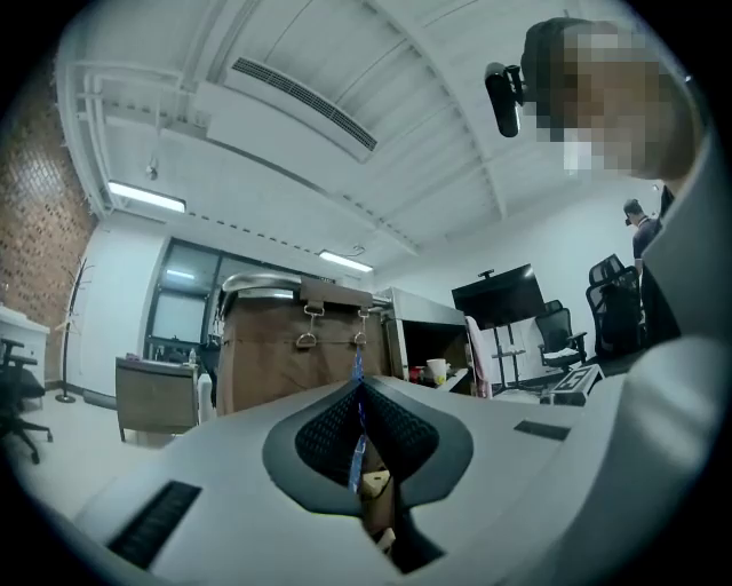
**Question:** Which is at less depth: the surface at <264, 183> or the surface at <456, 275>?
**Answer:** surface at <264, 183>

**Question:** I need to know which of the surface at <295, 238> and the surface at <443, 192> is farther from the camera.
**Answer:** surface at <295, 238>

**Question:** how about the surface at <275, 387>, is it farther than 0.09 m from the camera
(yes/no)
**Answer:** yes

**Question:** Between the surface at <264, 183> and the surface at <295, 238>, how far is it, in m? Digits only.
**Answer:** 1.18

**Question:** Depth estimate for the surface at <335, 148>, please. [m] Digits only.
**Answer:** 1.31

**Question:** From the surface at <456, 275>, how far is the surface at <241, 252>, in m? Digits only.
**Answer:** 4.06

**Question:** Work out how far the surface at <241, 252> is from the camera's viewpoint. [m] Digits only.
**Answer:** 2.85

